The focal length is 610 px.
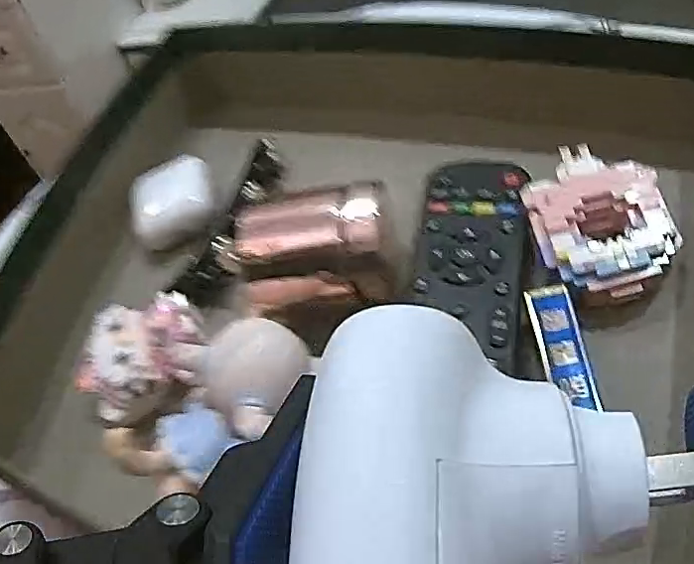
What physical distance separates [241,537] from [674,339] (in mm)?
177

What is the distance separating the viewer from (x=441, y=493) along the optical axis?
0.080m

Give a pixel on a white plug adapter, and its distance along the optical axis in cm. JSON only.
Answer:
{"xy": [423, 476], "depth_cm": 8.1}

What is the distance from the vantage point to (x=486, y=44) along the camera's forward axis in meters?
0.244

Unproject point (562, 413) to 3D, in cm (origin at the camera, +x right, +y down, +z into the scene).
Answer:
(3.3, 2.2, 9.2)

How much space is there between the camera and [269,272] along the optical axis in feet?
0.719

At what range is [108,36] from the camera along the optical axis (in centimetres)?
103.2

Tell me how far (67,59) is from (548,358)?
1037 millimetres

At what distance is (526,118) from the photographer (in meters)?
0.261

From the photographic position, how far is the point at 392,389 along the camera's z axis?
3.52 inches

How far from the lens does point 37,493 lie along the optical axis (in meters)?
0.177

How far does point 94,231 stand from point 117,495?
12.5 cm

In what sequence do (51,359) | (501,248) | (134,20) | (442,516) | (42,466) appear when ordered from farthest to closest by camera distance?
1. (134,20)
2. (51,359)
3. (42,466)
4. (501,248)
5. (442,516)

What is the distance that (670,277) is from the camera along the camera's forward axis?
209 millimetres

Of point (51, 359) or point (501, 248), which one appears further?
point (51, 359)

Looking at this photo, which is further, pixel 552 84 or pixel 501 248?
pixel 552 84

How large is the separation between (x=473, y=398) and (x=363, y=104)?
22.6 cm

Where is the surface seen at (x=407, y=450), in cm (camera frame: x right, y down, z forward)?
(0.8, 2.3, 8.3)
